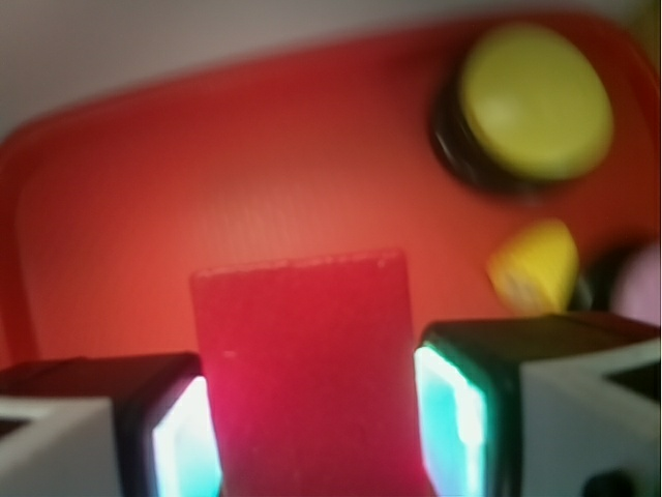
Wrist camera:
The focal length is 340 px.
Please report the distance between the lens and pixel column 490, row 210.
about 17.9 centimetres

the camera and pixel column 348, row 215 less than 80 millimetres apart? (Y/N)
N

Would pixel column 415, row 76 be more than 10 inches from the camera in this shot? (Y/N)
N

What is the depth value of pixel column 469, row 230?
about 17.9 centimetres

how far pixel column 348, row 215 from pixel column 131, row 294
about 12.3 centimetres

